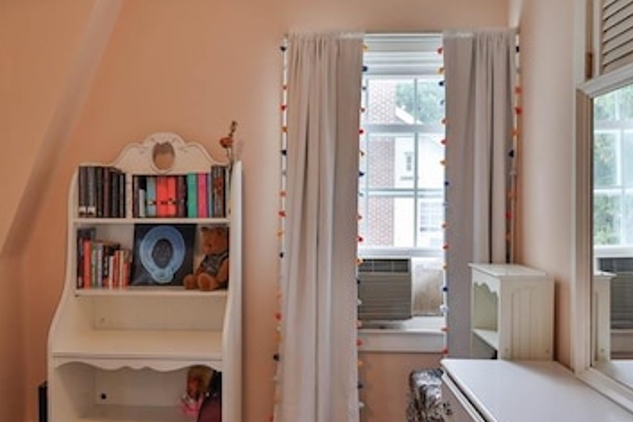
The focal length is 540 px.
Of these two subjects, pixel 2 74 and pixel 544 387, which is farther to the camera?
pixel 2 74

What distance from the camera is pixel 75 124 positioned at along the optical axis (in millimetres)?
2700

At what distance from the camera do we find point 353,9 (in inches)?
109

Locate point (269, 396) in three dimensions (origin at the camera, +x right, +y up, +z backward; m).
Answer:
(-0.25, -0.96, -2.74)

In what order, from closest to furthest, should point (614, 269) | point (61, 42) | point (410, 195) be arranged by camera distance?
1. point (614, 269)
2. point (61, 42)
3. point (410, 195)

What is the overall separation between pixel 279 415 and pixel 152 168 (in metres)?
1.37

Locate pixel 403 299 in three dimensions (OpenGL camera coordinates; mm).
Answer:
(436, -458, -2799)

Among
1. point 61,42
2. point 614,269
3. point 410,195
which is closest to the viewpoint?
point 614,269

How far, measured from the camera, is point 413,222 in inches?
113

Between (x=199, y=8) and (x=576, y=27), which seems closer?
(x=576, y=27)

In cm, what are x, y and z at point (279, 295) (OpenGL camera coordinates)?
(-19, -43, -268)

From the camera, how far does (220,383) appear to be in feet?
8.14

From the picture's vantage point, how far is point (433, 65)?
2873mm

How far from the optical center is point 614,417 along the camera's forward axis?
1.55 metres

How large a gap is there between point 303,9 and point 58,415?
227 cm

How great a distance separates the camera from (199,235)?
268 cm

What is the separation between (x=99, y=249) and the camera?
2497mm

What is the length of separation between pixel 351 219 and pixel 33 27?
175cm

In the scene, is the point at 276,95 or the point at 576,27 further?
the point at 276,95

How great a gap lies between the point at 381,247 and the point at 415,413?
851 mm

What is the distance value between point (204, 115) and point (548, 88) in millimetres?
1576

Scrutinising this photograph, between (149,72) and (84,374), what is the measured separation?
5.11ft

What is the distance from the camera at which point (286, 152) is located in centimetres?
265
